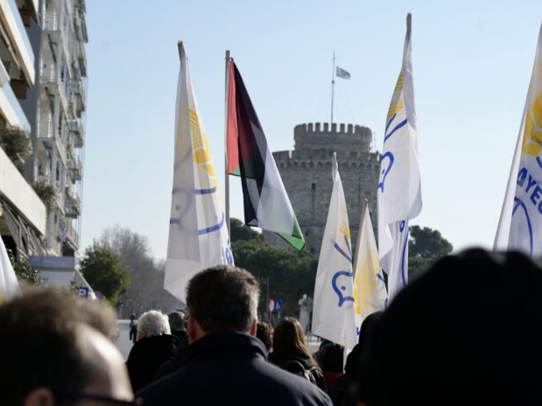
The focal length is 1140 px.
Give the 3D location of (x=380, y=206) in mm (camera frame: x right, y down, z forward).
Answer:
(953, 27, 9884)

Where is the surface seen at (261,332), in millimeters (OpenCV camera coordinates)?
(-65, 874, 7694)

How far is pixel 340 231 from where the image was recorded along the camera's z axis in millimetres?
11990

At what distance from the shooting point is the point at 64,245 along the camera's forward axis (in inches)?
2365

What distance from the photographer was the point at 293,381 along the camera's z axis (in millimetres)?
3933

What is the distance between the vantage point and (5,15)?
29.0m

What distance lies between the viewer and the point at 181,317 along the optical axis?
879 cm

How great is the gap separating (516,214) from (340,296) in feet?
12.0

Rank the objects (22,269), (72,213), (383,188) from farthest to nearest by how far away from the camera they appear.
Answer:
(72,213) → (22,269) → (383,188)

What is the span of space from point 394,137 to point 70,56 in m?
49.9

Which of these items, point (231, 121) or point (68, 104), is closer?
point (231, 121)

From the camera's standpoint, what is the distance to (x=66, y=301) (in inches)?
70.3

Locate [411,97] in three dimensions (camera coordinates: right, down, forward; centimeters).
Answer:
(128, -96, 1028)

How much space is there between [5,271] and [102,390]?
5.16 m

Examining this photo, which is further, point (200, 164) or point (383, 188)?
point (383, 188)

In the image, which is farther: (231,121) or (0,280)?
(231,121)

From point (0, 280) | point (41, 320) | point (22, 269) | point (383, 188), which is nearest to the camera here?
point (41, 320)

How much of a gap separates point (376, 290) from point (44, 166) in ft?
131

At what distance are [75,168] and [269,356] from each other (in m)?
60.1

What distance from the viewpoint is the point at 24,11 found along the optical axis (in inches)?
1574

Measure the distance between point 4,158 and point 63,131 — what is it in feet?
95.6

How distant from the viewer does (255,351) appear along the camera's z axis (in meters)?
3.97

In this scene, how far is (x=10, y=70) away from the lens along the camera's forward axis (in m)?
35.6
